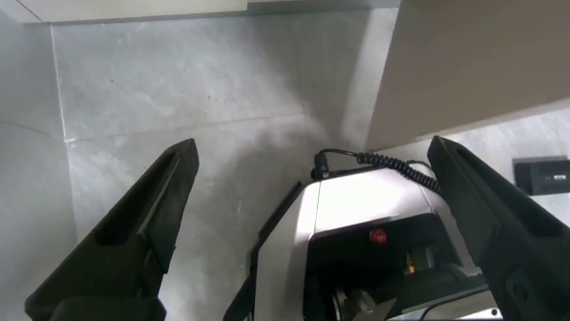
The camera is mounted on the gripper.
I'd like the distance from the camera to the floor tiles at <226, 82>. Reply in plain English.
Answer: That's 0.758 m.
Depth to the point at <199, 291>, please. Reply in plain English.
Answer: 0.698 m from the camera.
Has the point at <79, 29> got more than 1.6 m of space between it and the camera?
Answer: no
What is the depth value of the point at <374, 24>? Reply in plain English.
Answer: Looks like 0.855 m.
